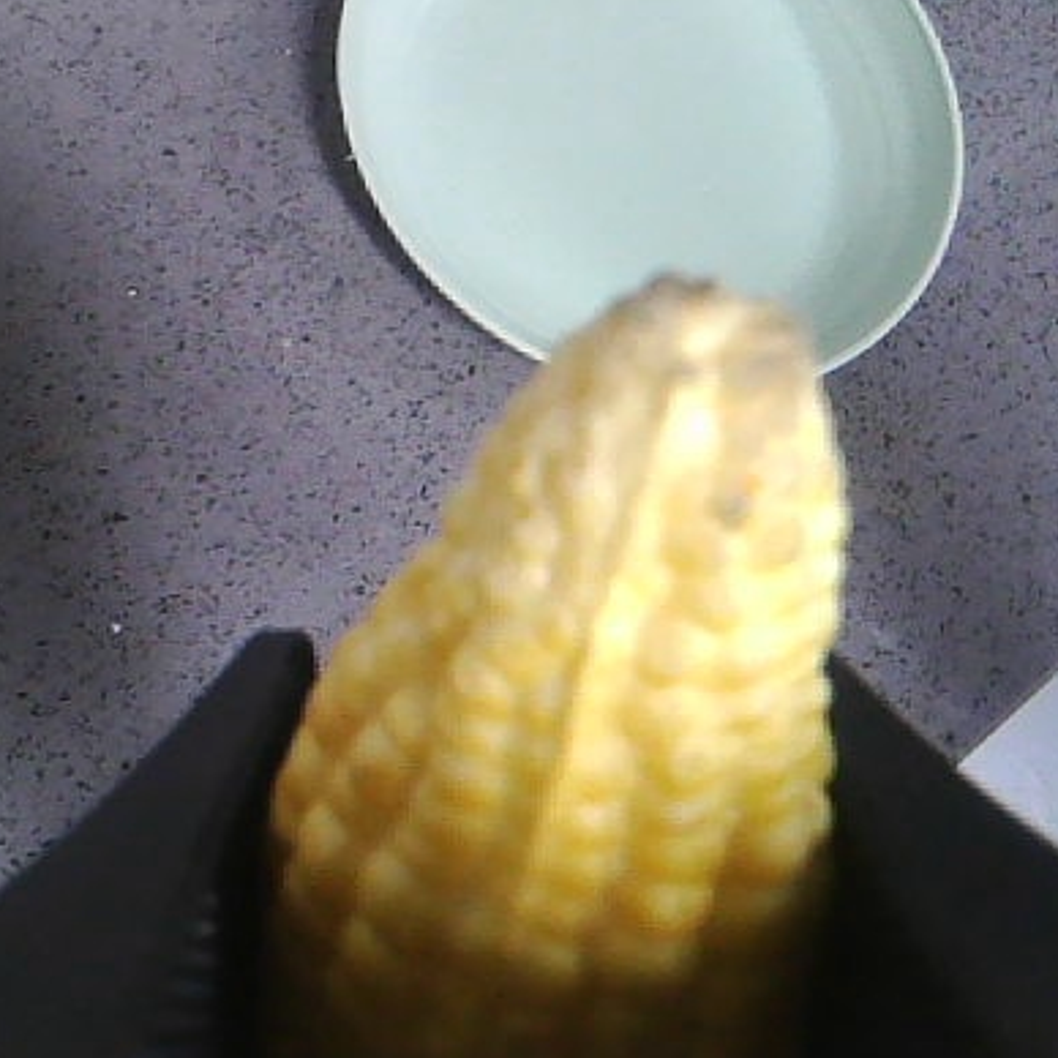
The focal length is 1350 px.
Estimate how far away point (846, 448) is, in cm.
41.5
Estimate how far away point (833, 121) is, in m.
0.447
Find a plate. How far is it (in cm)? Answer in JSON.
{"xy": [633, 61], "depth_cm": 43.8}
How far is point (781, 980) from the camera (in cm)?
6.7
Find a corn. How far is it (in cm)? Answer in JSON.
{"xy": [554, 811], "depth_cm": 8.2}
